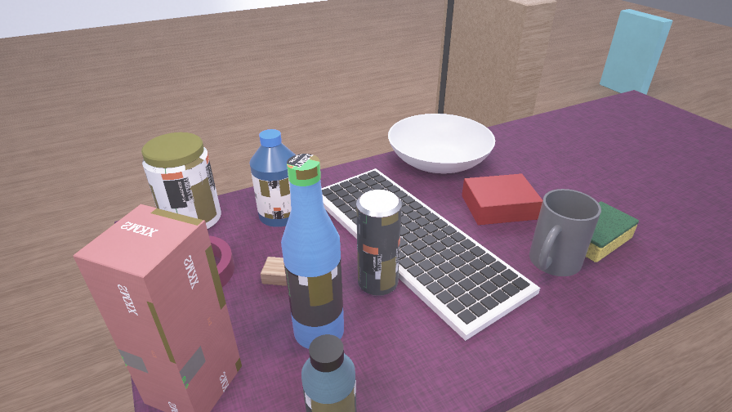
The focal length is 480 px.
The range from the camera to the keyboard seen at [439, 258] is 64.4 centimetres.
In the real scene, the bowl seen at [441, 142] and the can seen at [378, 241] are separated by 43.4 centimetres, point to point.
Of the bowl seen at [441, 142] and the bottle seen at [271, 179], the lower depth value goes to the bottle.
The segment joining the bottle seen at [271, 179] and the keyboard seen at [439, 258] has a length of 26.1 centimetres.
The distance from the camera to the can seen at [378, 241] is 55.4 centimetres.
